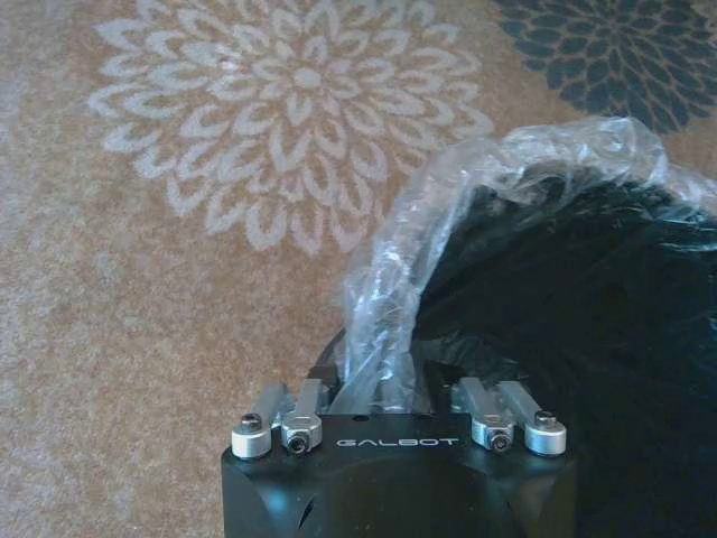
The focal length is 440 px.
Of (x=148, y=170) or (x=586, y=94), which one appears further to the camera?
(x=586, y=94)

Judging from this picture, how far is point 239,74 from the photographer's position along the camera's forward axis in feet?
1.649

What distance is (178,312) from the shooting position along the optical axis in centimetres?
40.2

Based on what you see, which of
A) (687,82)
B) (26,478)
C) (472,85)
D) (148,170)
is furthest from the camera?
(687,82)

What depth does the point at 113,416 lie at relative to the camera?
364 mm

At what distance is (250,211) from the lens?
0.449 metres

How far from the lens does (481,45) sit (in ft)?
1.942

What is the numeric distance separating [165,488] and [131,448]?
4.2 cm

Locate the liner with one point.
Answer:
[388,279]

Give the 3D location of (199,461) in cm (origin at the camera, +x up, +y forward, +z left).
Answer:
(-15.5, 36.5, 13.3)

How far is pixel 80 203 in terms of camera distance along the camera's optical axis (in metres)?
0.418

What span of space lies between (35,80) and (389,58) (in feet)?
1.285

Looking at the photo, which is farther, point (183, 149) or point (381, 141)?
point (381, 141)

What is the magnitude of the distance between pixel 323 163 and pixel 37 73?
0.309m

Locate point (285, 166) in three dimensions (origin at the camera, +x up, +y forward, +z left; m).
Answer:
(0.116, 0.473, 0.081)

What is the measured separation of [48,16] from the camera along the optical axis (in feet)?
1.577

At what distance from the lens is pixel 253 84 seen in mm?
502

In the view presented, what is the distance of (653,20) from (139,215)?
31.14 inches
